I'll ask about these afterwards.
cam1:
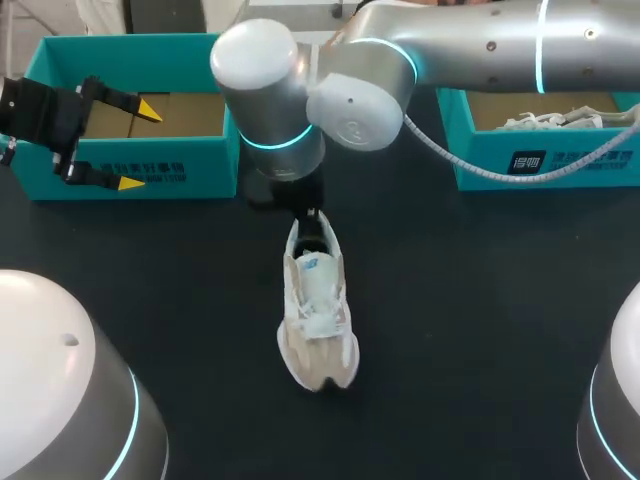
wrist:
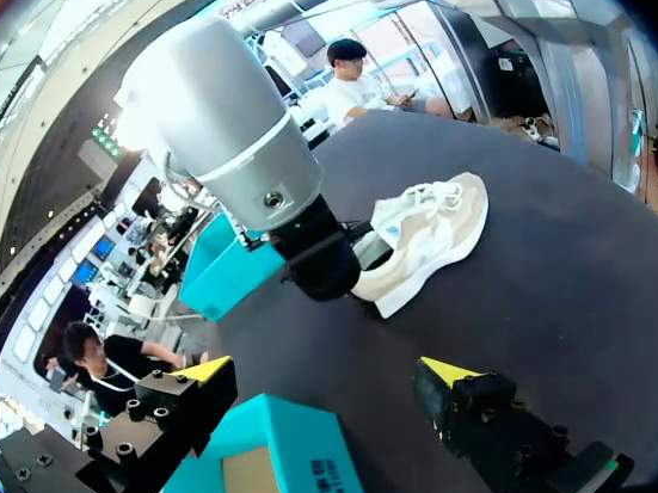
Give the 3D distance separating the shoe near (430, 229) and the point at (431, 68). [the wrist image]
roughly 1917 millimeters
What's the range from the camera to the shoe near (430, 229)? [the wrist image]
roughly 327 millimeters
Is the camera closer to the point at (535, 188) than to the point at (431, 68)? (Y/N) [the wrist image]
Y
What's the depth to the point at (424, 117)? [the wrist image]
roughly 742 millimeters
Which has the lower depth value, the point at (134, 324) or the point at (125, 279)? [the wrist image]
the point at (134, 324)
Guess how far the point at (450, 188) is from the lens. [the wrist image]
roughly 343 millimeters
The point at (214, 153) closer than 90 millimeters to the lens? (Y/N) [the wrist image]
N
